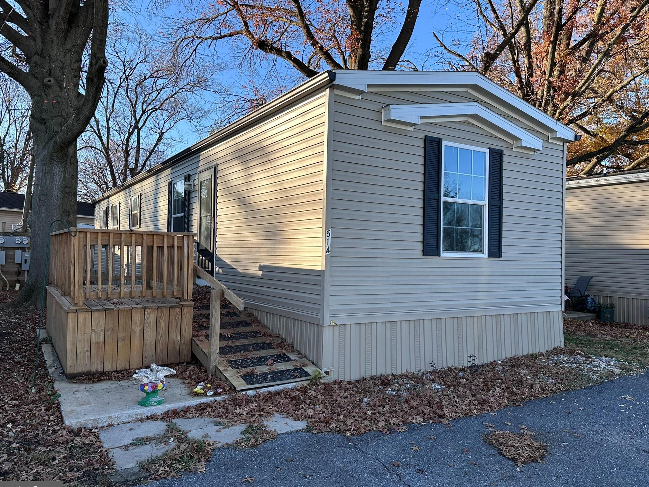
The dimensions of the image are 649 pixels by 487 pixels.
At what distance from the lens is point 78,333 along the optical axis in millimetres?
4858

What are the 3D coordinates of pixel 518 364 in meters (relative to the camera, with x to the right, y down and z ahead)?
(2.84, 1.78, 6.50)

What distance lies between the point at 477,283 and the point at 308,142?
10.6 feet

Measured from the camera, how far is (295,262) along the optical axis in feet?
19.3

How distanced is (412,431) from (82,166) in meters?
32.9

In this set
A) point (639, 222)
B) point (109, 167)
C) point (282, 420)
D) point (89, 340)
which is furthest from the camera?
point (109, 167)

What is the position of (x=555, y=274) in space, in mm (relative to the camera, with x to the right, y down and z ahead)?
(4003, 532, 7678)

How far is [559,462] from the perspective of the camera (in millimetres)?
3497

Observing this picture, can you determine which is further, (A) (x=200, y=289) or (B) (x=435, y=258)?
(A) (x=200, y=289)

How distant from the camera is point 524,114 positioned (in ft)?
23.1

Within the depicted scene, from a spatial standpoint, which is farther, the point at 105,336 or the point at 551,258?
the point at 551,258

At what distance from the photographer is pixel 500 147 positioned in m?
6.82

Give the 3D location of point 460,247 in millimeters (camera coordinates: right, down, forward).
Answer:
(1974, 60, 6465)

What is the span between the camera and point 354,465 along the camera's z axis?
337 centimetres

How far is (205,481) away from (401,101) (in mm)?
4869

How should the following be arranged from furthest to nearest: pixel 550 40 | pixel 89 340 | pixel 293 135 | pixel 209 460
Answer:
pixel 550 40
pixel 293 135
pixel 89 340
pixel 209 460

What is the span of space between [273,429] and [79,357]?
2.43 m

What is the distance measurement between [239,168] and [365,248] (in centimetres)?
299

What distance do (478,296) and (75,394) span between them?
526cm

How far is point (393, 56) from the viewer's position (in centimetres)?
1373

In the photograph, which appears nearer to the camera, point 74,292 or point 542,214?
point 74,292

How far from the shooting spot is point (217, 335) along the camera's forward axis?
499 cm

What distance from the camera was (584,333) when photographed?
934 centimetres
